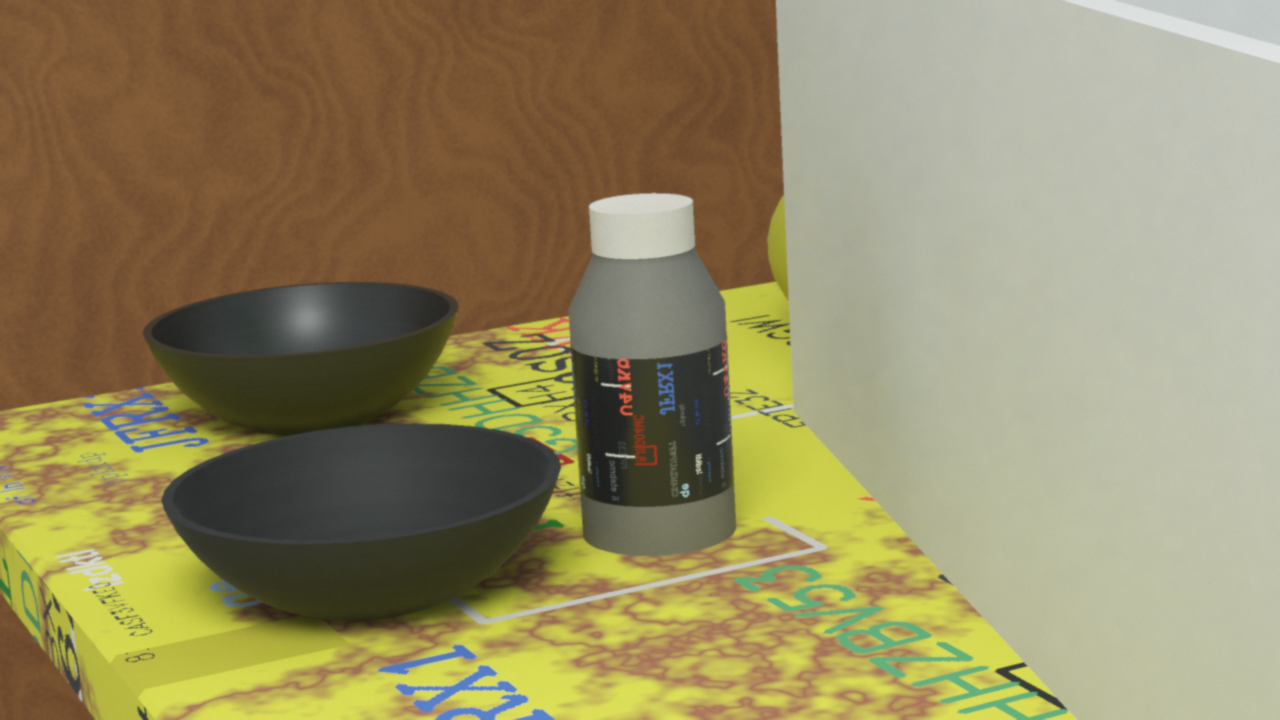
Question: Given the bottle at [651, 384] and the bowl at [303, 327], return the one farther from the camera.
A: the bottle
B: the bowl
Answer: B

Question: Estimate the camera's range to point [487, 370].
A: 50.8cm
B: 27.4cm
C: 94.1cm
Answer: C

Question: From this vantage point, how far off is point [325, 522]?
A: 73.8cm
B: 42.5cm
C: 222.8cm
D: 128.2cm
Answer: A

Question: I'd like to know which is nearer the camera: point [400, 485] or point [574, 101].
A: point [574, 101]
B: point [400, 485]
Answer: B

Question: Less than 30cm from the camera: is that where point [1217, 419] is?
A: No
B: Yes
Answer: A

